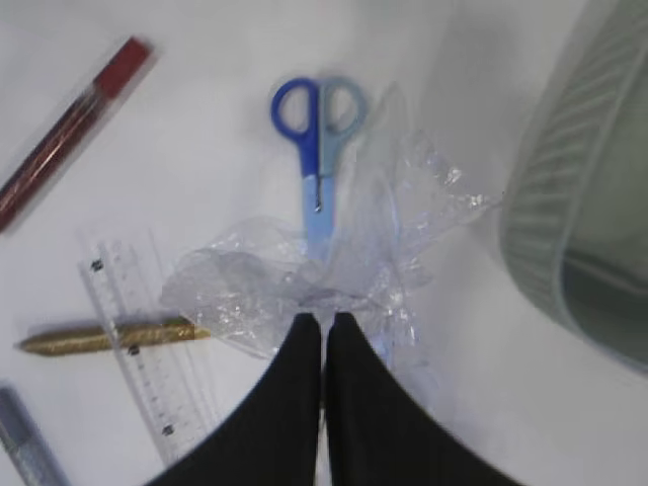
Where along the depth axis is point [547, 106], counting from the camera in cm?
29 centimetres

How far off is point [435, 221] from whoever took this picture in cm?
29 centimetres

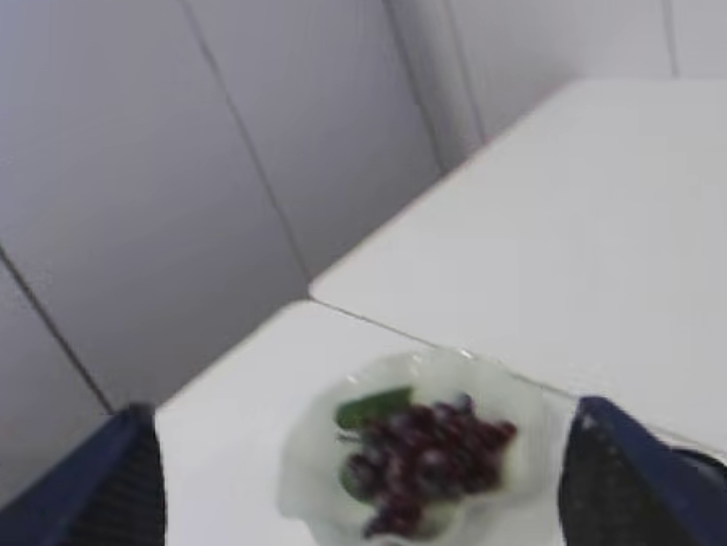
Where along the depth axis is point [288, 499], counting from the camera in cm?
65 centimetres

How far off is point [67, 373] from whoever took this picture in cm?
125 centimetres

